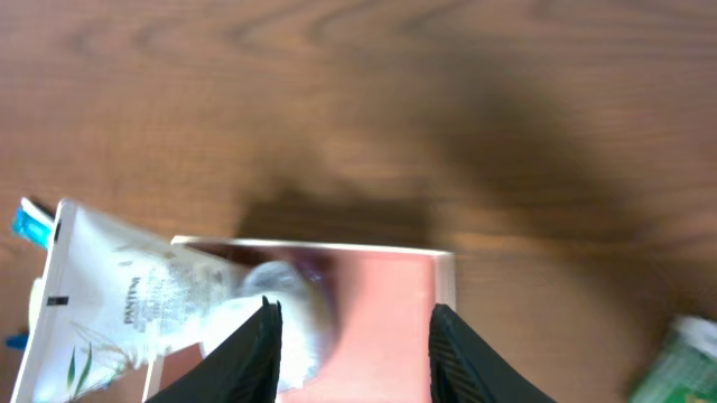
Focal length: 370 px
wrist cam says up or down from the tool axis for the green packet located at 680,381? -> down
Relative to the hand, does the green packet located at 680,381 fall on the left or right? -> right
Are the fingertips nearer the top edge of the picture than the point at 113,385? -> yes
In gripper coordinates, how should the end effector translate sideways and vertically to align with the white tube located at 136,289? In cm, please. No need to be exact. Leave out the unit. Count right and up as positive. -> [-10, -4]
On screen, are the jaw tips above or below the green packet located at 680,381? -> above
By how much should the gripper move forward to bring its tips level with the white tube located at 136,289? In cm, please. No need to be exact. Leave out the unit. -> 6
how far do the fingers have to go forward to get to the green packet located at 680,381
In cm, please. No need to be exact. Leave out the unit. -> 11
